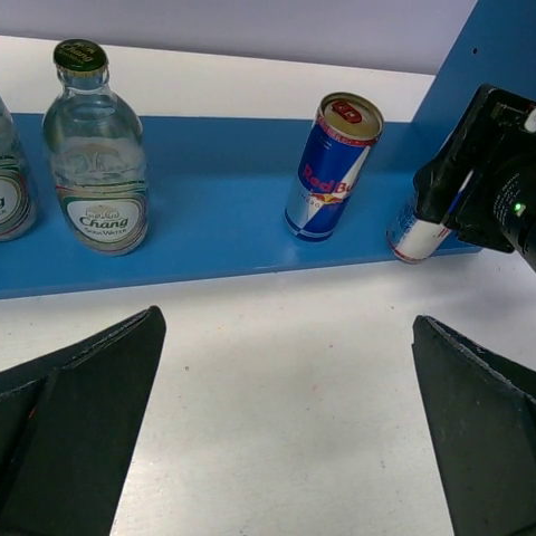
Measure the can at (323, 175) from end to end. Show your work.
Physical size: about 13.2 cm
Endpoints: (295, 233), (361, 98)
Size in pixels = sqrt((361 - 295)^2 + (233 - 98)^2) = 150 px
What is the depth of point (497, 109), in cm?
28.1
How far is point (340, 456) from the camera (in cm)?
33.8
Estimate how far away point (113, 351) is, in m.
0.112
